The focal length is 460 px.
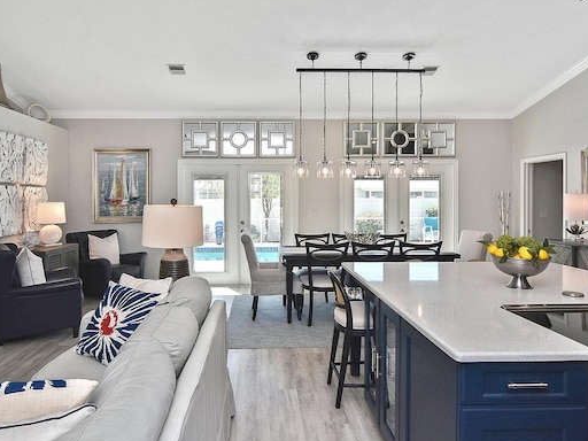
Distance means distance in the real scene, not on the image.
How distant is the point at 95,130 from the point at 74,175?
30.7 inches

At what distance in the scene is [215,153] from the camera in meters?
7.45

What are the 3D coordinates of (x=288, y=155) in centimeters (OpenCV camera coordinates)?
(-8, -105, 746)

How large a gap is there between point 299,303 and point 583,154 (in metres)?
4.06

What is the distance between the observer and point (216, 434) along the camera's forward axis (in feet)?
6.52

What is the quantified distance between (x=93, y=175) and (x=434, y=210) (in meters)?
5.49

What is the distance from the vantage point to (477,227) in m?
7.57

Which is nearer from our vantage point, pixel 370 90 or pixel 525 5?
pixel 525 5

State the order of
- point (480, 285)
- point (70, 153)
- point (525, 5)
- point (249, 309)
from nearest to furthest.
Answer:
point (480, 285) < point (525, 5) < point (249, 309) < point (70, 153)

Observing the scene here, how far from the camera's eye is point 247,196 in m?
7.48

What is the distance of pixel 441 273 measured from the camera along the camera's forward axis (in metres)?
3.08

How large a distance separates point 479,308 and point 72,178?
22.6 ft

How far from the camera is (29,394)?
1.17m

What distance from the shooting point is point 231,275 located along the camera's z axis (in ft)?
24.7

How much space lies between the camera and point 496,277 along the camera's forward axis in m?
2.91

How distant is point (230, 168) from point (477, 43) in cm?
404

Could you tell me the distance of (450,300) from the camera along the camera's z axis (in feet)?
7.28

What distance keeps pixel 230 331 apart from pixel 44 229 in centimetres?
288

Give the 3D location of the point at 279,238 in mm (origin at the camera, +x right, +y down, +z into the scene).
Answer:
(-230, 288, 7469)

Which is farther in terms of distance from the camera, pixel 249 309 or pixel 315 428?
pixel 249 309

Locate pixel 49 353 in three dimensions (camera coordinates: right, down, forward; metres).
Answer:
(-2.17, 1.18, 4.16)

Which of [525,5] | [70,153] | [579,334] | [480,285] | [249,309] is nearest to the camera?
[579,334]

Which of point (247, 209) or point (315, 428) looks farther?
point (247, 209)
